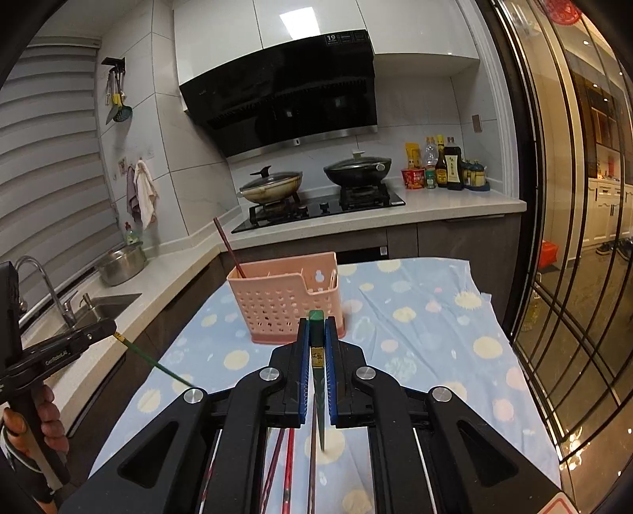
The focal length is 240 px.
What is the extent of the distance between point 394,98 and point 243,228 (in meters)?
1.09

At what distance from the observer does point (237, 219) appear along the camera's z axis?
1327 millimetres

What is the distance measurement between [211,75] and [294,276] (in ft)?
3.51

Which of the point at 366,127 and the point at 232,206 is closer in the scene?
the point at 366,127

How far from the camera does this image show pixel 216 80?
2.646ft

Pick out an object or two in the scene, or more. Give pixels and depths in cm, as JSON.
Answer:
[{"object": "pink perforated holder", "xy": [285, 305], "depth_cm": 40.7}]

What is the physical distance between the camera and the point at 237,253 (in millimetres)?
977

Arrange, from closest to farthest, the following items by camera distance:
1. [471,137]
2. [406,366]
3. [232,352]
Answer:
[406,366]
[232,352]
[471,137]

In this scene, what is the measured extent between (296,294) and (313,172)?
3.680ft

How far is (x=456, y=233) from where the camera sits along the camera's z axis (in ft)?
2.75

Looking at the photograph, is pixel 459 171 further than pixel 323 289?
Yes

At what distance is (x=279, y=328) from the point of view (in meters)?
0.43

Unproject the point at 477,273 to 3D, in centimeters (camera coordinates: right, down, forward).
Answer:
(69.0, 3.4, 90.4)

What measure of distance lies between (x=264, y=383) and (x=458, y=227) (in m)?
0.96

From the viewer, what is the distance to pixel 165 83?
0.72 meters

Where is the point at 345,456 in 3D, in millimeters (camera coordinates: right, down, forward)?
(33, 230, 230)

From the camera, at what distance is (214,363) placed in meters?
0.41

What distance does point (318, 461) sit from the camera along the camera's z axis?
0.23 metres
